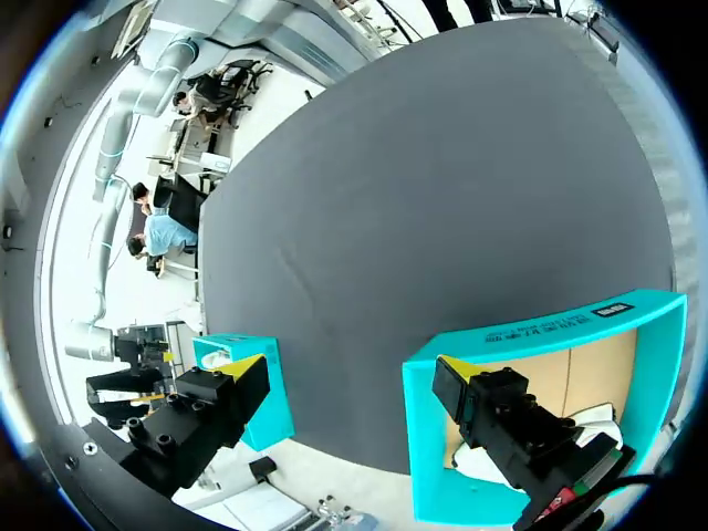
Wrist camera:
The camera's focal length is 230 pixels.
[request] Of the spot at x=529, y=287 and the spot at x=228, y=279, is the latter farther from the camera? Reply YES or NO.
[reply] YES
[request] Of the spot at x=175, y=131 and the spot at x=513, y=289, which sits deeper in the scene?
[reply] the spot at x=175, y=131
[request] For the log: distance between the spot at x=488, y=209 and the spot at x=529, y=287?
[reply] roughly 130 millimeters
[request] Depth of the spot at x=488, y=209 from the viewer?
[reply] roughly 299 millimeters
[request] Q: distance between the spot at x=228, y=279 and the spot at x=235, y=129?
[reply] roughly 3210 millimeters
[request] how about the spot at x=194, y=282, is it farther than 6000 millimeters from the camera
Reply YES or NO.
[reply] NO
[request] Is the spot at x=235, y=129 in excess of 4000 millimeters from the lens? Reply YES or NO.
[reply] NO
